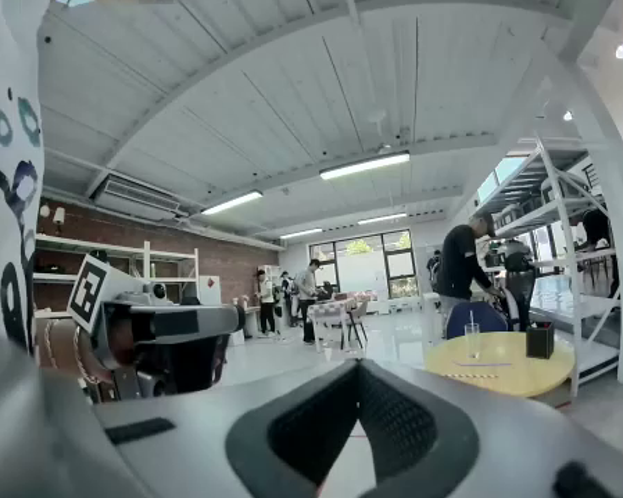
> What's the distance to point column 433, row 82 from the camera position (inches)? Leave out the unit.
62.5
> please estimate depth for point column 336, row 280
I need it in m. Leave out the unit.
5.279
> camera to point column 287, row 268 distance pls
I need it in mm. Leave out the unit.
5746
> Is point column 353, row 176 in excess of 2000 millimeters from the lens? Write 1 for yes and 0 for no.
1
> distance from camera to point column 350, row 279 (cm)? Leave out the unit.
516.0
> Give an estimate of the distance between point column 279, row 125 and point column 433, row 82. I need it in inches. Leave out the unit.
69.8
